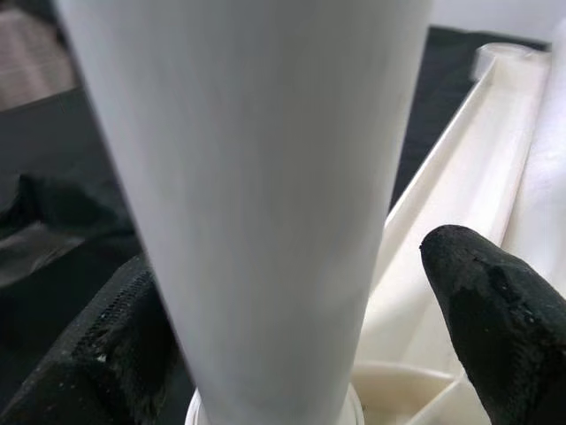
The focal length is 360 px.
Which one is less deep in the scene, point (345, 78) or point (316, 383)? The nearer one is point (345, 78).
Guess how far point (208, 161) is from the lens. Report lengths in mm. Somewhere near 48 mm.
Please tell me the depth of point (554, 295) as seen from the camera. Report lengths in mm. About 65 mm from the camera.
